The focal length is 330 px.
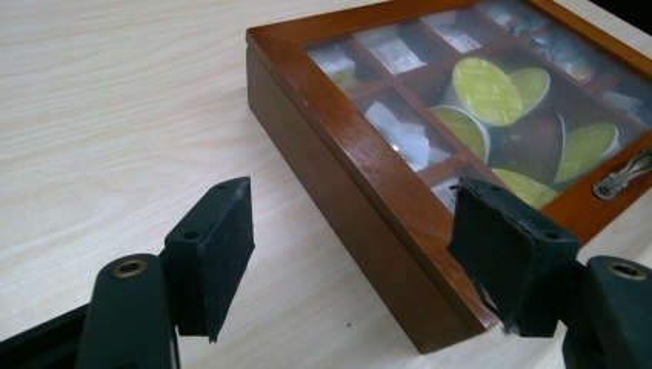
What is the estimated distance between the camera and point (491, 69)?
23.1 cm

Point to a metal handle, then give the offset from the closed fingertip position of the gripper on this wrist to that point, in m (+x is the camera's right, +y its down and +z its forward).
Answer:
[622,176], offset (0.138, -0.012, 0.052)

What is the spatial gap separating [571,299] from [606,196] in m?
0.129

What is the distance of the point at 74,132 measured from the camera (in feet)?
0.679

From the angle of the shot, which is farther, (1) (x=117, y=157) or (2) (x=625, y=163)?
(1) (x=117, y=157)

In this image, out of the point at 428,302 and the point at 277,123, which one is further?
the point at 277,123

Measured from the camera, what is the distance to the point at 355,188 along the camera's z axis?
0.516ft

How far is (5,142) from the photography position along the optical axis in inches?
7.72

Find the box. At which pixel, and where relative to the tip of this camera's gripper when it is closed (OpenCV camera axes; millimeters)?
(362, 200), offset (7, 0, 43)

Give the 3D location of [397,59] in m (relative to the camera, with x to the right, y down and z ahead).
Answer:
(0.047, -0.082, 0.218)

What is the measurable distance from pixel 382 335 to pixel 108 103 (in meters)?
0.226

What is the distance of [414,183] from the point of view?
15.0cm

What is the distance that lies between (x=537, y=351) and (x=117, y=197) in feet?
0.798

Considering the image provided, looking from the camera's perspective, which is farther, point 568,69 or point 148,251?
point 568,69

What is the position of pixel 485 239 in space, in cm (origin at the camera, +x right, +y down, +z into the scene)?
(4.0, 1.4, 8.3)

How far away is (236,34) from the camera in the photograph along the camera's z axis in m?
0.291

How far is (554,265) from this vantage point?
6.7cm

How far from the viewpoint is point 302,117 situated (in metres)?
0.177

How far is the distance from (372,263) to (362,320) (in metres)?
0.030
